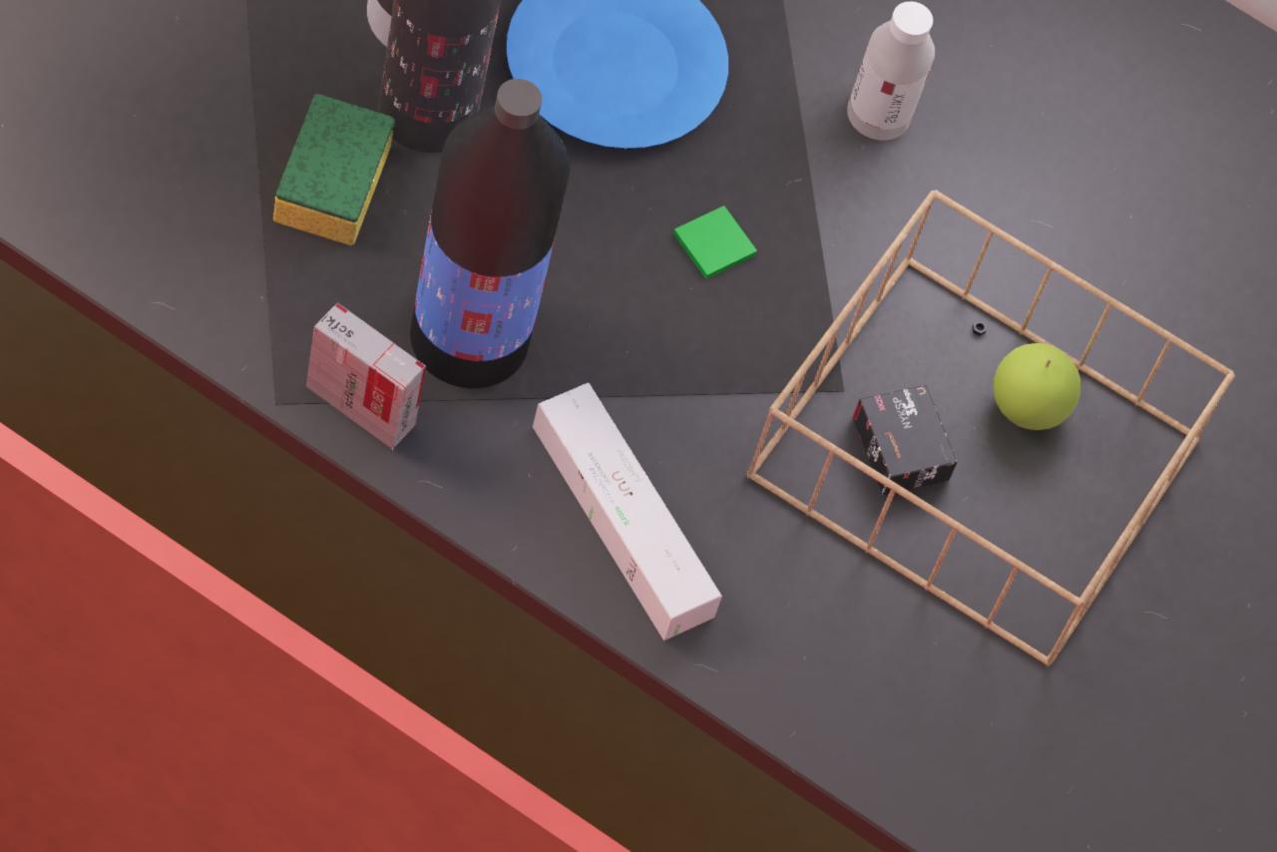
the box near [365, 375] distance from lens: 2.7 m
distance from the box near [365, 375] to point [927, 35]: 0.5 m
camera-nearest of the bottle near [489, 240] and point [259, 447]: The bottle near [489, 240]
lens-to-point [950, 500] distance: 2.8 m
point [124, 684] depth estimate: 2.6 m
